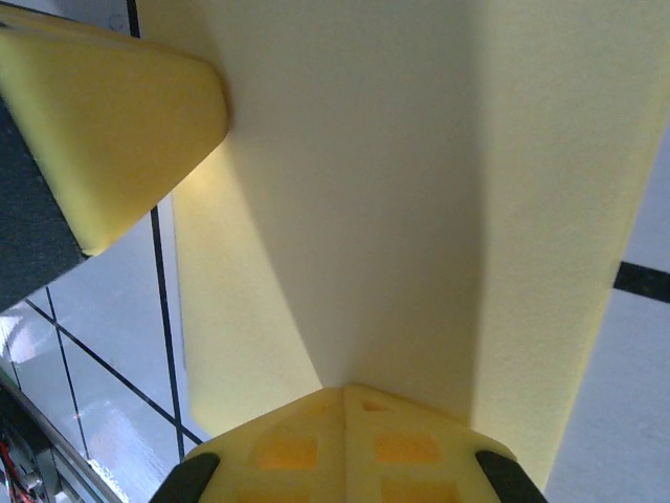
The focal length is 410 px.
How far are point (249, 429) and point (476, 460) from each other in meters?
0.04

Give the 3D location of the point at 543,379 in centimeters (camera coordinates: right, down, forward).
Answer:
(3.3, 2.0, 6.5)

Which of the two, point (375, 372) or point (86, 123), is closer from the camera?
point (86, 123)

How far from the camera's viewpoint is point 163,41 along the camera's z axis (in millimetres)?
95

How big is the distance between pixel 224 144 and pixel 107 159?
3.2cm

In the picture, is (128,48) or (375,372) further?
(375,372)

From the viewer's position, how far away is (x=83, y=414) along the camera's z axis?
0.22 m

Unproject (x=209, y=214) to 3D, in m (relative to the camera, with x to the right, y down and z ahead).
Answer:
(-0.031, -0.010, 0.104)

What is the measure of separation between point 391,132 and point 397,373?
0.152ft

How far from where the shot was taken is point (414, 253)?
7.2 centimetres

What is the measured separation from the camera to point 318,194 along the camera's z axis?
0.08 meters

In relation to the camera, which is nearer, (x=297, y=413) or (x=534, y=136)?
(x=534, y=136)

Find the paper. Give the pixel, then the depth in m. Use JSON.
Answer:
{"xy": [419, 177], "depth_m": 0.068}

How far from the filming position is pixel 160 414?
159mm

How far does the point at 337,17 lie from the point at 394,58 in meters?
0.01

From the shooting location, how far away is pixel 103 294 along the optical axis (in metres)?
0.16

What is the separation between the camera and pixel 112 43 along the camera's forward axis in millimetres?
66

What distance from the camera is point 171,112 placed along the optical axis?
0.07 m
